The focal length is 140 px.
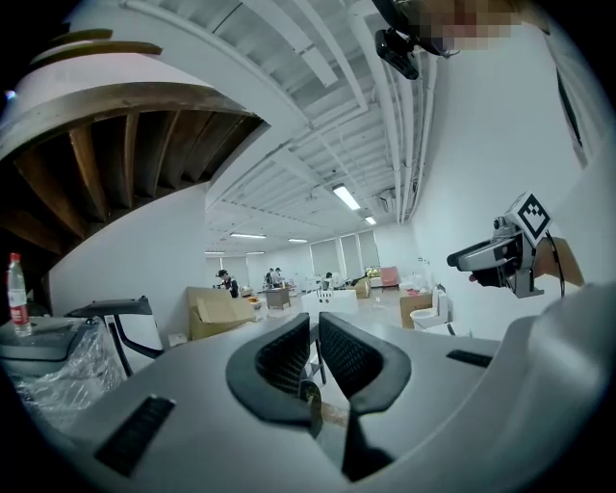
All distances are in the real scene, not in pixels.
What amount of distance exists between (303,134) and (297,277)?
16.817 feet

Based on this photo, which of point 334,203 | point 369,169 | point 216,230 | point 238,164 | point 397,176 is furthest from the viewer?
point 216,230

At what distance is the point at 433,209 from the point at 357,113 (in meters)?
2.153

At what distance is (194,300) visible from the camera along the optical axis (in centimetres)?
125.0

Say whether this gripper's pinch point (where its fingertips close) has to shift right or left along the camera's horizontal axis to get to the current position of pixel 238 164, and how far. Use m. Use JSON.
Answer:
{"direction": "left", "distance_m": 0.733}

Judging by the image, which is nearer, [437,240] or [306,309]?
[437,240]

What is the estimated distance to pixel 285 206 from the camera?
3.086 metres

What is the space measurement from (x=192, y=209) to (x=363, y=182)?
8.926ft

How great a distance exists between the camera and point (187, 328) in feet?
3.901

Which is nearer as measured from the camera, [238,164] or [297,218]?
[238,164]

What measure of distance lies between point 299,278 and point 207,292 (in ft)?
14.291

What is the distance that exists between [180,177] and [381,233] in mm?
5346

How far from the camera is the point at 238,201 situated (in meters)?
2.536

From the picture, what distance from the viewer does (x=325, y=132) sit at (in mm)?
1323

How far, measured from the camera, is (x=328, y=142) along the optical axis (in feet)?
4.816

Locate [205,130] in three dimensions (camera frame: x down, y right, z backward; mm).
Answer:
(-805, -726, -740)

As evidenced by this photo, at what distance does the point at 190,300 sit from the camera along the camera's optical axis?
4.011 ft

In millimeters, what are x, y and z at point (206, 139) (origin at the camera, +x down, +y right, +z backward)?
(-893, -864, -924)

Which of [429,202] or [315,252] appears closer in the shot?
[429,202]

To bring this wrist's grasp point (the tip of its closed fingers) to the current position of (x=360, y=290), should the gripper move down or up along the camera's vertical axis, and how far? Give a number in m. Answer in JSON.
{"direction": "down", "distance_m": 1.497}

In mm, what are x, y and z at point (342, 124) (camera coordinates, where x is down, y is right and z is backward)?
(-1238, 356, -1234)

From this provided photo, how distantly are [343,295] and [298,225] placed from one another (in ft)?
7.720

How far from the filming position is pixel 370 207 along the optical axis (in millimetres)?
3469

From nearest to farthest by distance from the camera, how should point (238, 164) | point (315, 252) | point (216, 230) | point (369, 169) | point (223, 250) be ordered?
1. point (238, 164)
2. point (369, 169)
3. point (216, 230)
4. point (223, 250)
5. point (315, 252)

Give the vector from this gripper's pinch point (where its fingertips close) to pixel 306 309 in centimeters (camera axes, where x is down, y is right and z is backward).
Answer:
(178.7, -4.4, -371.7)

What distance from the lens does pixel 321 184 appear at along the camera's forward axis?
6.871 feet

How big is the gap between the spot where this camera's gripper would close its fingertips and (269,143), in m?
1.459
